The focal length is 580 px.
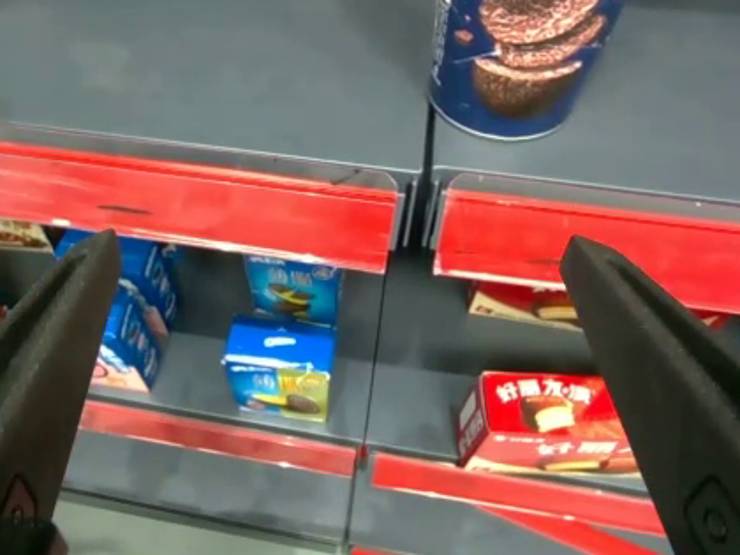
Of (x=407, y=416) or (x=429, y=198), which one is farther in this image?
(x=407, y=416)

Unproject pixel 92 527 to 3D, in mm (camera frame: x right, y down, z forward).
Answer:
(-480, 434, 944)

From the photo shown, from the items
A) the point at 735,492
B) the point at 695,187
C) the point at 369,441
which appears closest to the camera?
the point at 735,492

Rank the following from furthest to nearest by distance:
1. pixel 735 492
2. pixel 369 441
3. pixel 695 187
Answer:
pixel 369 441, pixel 695 187, pixel 735 492

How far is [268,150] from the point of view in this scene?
258 millimetres

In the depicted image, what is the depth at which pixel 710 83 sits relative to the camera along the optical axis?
28.7cm

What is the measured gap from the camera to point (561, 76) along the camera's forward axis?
0.779 ft

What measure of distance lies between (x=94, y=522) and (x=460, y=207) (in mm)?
975

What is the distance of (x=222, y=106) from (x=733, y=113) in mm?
236

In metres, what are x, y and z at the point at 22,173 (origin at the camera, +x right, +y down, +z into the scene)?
(-0.169, -0.051, 0.260)

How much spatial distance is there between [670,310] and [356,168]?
171 millimetres

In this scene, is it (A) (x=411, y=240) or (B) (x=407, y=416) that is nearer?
(A) (x=411, y=240)

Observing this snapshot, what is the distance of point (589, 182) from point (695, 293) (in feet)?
0.245

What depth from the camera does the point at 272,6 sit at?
311 millimetres

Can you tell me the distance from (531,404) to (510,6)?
38.2cm

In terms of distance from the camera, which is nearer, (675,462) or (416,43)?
(675,462)

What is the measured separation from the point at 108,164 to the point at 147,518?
88.1cm

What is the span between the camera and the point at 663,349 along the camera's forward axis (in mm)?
97

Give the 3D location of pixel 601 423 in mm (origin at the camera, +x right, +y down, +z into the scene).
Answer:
(195, 124, 513)

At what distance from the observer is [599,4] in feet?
0.696

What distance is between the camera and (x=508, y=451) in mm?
538

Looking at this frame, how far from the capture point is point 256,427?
0.601 metres

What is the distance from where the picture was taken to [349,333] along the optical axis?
2.132ft
